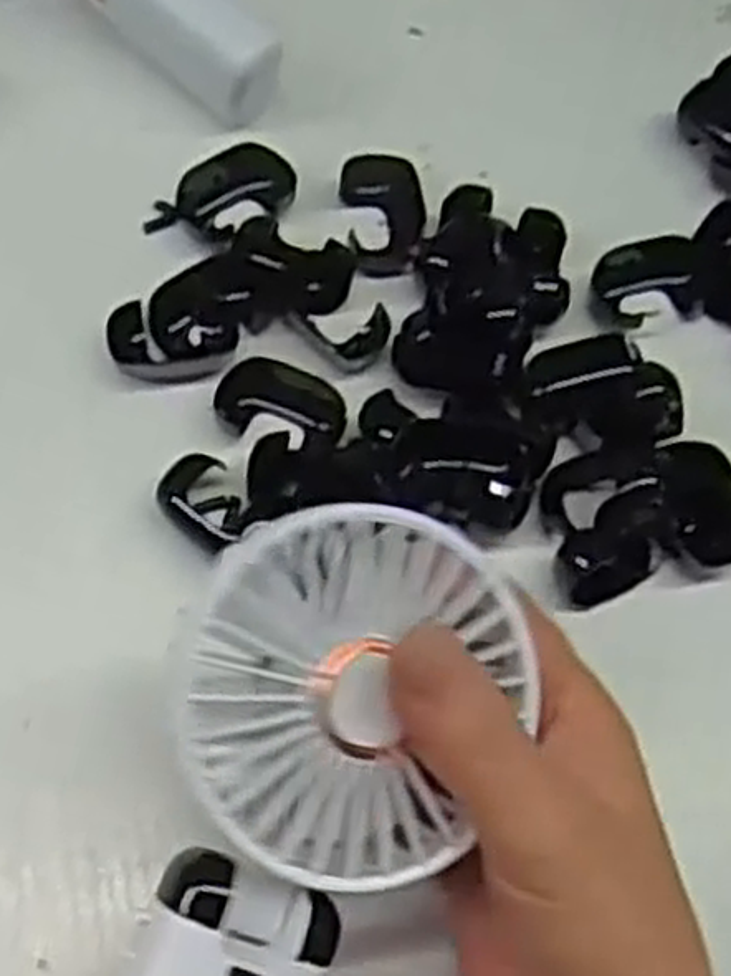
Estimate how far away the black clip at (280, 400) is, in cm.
41.7
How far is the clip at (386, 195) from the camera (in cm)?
44.6
